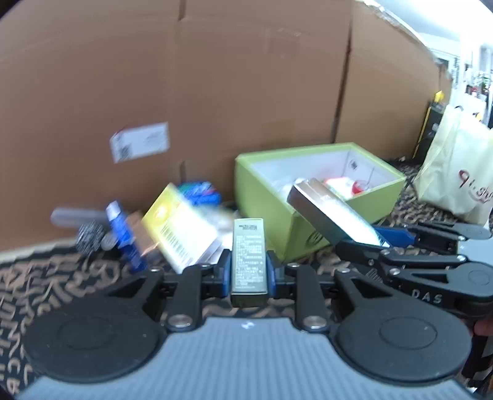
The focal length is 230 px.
1. What's the camera's distance to the yellow-white carton at pixel <182, 228> in millimeters? No need to be exact. Tell me briefly.
Roughly 291 mm from the viewpoint.
2. need width of the small olive-green box at pixel <249, 255>
I need it in millimeters. No need to be exact. Tell me briefly.
Close to 20 mm.
3. Let me check the distance from the small olive-green box at pixel <249, 255> to the yellow-white carton at pixel <182, 228>. I need it in millimeters. No need to be exact. Answer in a sentence.
It comes to 185 mm.
4. Which lies at a shorter distance from the camera: the blue box at pixel <123, 237> or the small olive-green box at pixel <249, 255>? Answer in a sentence.
The small olive-green box is closer.
5. Need depth of the steel scrubber at pixel <91, 235> from the camera. I need it in millimeters. No need to be exact. Answer in a sentence.
It's 278 mm away.
